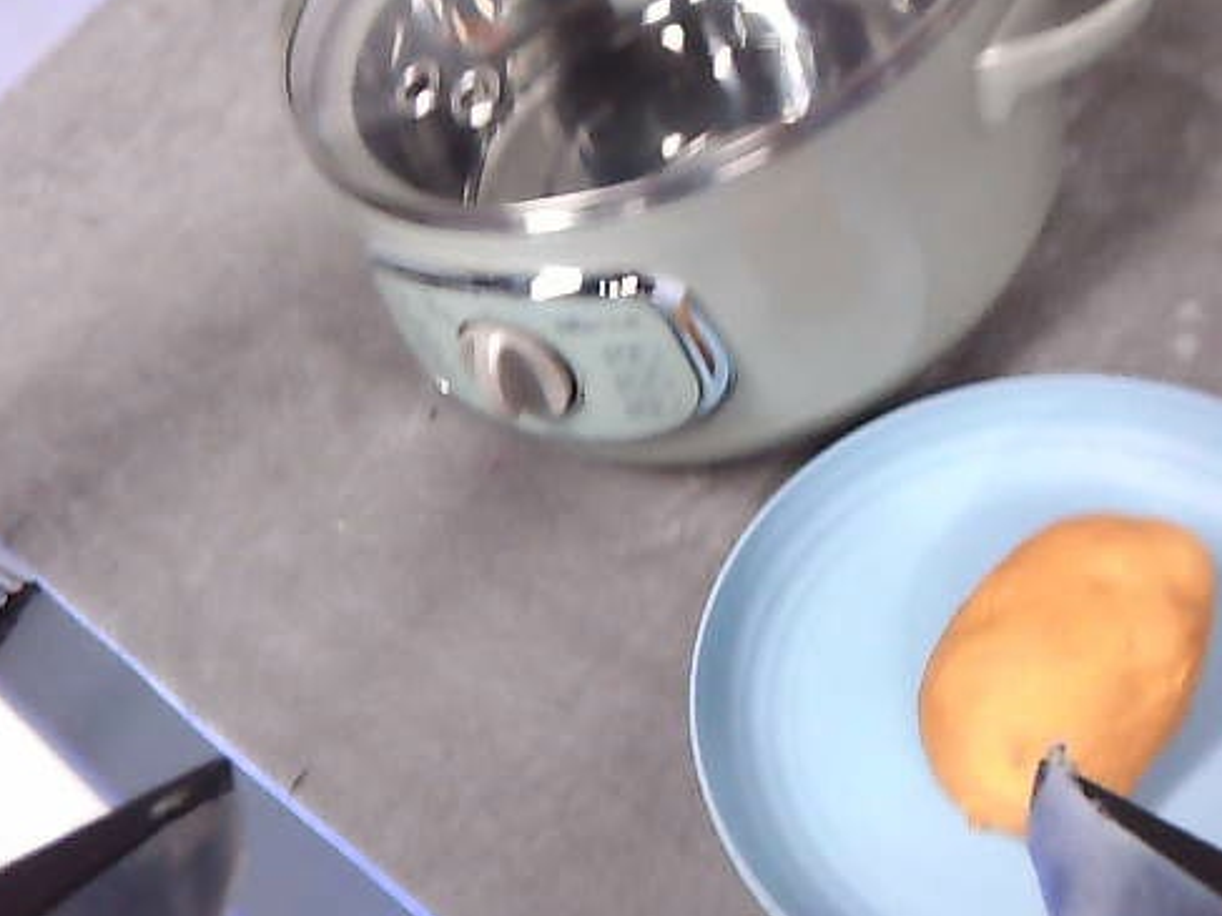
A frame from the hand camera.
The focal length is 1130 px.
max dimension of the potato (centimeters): 9
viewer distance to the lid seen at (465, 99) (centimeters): 41
